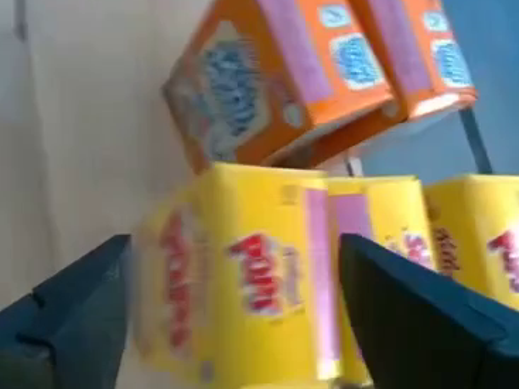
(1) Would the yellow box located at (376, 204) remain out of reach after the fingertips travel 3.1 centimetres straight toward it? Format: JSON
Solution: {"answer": true}
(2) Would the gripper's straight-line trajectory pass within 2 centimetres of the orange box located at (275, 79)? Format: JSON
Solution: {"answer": false}
